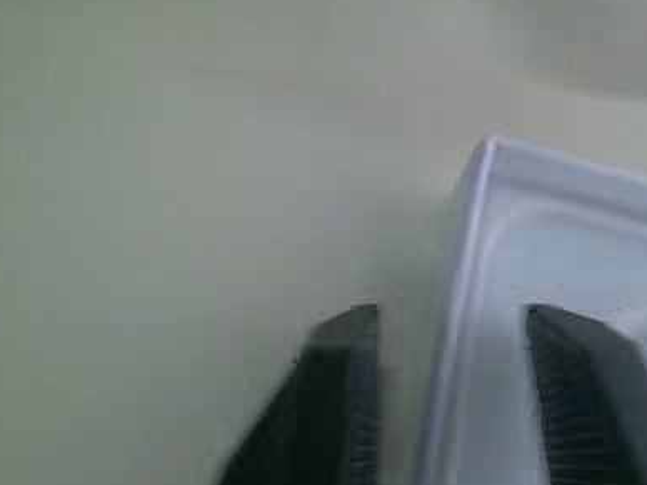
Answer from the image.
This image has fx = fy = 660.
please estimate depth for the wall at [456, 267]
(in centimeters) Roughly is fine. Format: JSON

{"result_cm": 11}

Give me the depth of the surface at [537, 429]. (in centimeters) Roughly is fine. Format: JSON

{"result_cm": 10}

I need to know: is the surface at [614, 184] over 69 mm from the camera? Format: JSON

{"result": true}

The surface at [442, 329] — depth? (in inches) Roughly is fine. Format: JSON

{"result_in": 4}

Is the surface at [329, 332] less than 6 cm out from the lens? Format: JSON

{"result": false}

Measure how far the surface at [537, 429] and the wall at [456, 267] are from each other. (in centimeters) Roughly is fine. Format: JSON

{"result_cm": 3}

